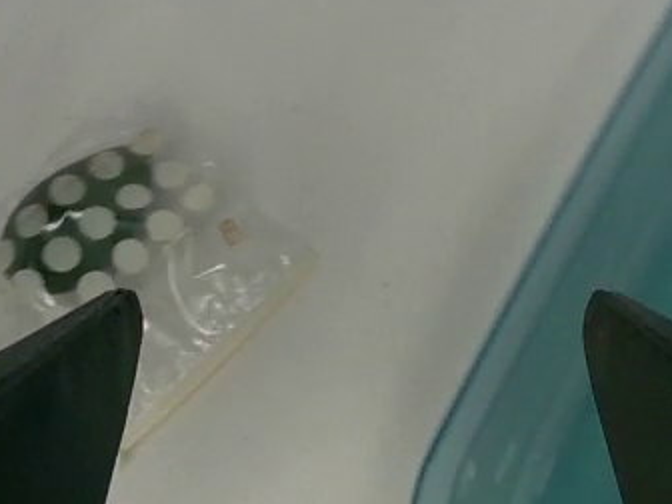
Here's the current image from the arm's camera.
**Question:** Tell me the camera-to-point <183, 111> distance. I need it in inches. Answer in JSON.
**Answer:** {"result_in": 19.2}

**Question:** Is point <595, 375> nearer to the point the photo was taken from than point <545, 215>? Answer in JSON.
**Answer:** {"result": true}

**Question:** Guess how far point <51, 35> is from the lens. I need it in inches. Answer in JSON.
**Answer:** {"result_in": 21.5}

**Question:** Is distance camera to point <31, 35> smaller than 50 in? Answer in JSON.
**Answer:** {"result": true}

